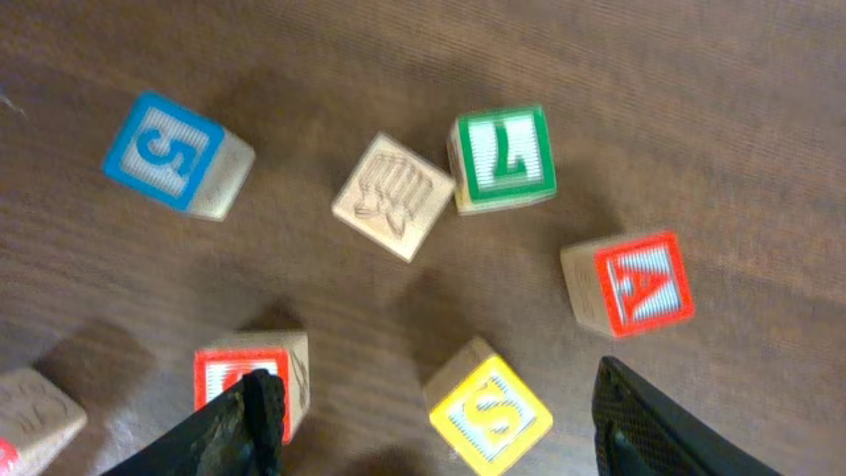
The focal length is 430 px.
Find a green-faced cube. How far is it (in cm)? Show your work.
Position in the image: (500, 151)
Edge pixels: (494, 112), (508, 206)
Size in pixels = √((508 − 494)² + (206 − 112)²) = 95 px
Actual size ≈ 3.2 cm
Depth = focal length × actual size ÷ size in pixels = 430 × 3.2 ÷ 95 = 14.5 cm
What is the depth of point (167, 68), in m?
0.169
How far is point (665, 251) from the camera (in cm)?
14.5
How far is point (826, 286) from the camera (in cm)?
18.2
